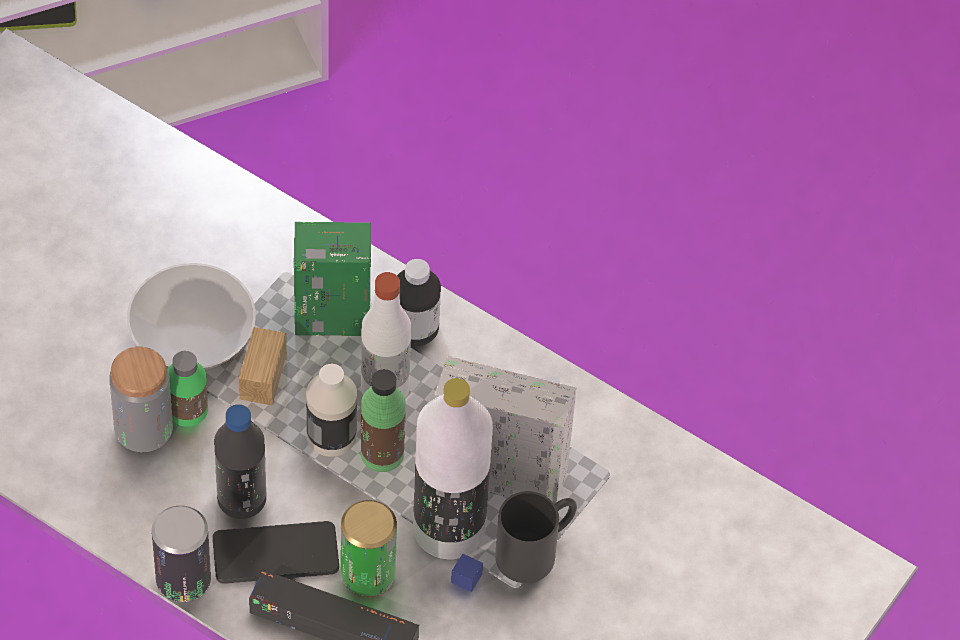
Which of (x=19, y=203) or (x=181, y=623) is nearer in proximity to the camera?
(x=19, y=203)

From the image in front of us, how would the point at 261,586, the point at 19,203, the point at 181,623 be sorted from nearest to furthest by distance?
the point at 261,586
the point at 19,203
the point at 181,623

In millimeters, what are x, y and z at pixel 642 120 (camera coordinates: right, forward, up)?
(253, 5339, 311)

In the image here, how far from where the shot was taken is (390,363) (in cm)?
416.8

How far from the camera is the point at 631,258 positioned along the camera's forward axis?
519.1cm

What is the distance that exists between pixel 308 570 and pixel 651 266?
123.1 cm

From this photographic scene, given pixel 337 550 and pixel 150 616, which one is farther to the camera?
pixel 150 616

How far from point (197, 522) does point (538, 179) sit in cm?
140.1

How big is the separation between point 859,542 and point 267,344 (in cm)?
76.6

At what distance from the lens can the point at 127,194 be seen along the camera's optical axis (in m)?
4.422

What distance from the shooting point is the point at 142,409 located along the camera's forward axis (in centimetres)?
411.8

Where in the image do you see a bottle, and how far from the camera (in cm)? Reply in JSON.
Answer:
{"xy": [383, 423], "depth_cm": 410.5}

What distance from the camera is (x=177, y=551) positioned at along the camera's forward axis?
3.990 metres

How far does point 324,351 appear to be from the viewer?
4294 mm

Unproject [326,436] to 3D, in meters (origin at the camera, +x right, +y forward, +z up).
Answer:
(-0.187, 4.170, -0.142)

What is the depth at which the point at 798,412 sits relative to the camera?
16.558ft

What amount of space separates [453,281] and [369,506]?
116.2 cm

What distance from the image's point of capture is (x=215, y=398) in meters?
4.252
